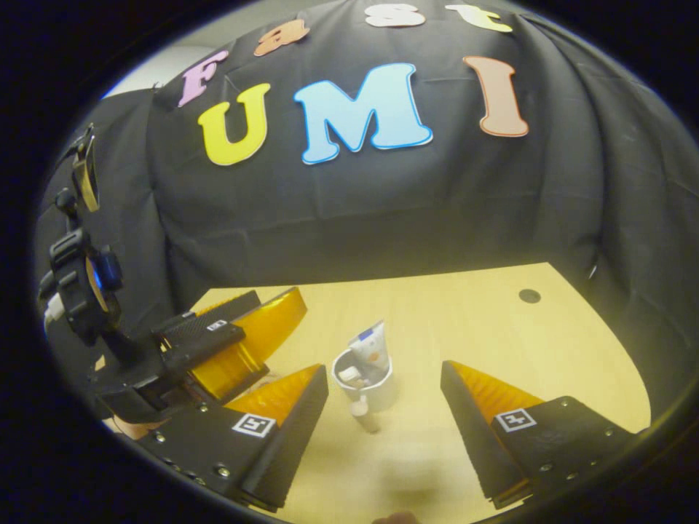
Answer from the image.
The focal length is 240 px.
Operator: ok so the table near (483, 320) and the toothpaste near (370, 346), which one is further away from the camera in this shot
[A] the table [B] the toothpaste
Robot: A
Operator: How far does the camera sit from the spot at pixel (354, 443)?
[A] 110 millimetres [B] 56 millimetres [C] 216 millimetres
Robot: C
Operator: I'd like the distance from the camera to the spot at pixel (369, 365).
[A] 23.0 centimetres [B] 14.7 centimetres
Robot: A
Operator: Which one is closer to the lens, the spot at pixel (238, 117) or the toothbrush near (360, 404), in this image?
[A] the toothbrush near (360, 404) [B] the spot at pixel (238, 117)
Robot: A
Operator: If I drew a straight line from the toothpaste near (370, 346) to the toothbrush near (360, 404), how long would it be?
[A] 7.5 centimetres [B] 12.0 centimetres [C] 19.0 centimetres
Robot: A
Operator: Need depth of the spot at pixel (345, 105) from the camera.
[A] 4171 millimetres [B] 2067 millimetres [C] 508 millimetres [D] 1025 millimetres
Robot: C
